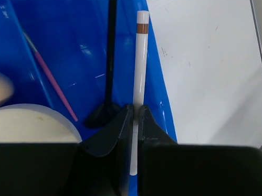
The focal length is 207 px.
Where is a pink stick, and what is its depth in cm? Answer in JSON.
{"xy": [54, 82], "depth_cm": 20.2}
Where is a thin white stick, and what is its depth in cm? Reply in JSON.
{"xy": [141, 53], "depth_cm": 12.3}
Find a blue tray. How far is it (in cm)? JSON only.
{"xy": [157, 90], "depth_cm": 18.3}
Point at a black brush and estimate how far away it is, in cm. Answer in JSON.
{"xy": [111, 38], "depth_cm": 18.3}
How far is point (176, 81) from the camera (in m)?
0.307
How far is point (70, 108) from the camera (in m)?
0.215
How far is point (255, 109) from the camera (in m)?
0.452
